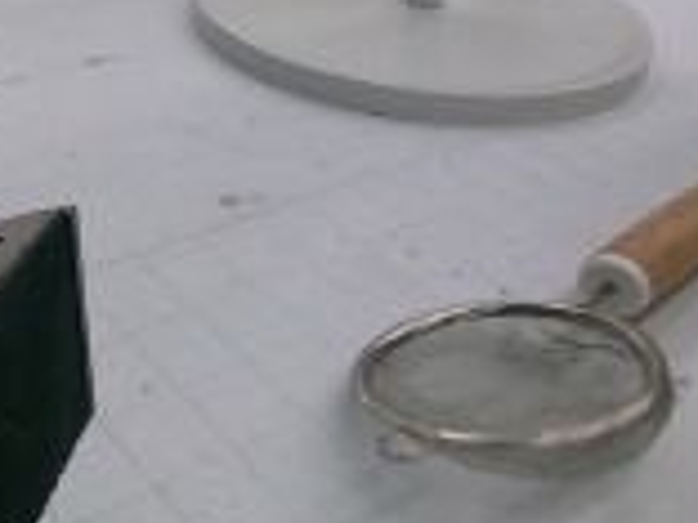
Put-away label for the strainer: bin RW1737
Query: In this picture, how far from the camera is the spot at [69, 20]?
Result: 41.5 centimetres.
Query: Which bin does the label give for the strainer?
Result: The label gives bin RW1737.
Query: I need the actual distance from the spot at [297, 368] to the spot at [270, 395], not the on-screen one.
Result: 1.2 centimetres.
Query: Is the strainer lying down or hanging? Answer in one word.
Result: Lying
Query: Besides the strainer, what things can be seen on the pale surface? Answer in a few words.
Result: Round white disc, dark angular object
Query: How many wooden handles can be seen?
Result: There is one wooden handle in view.
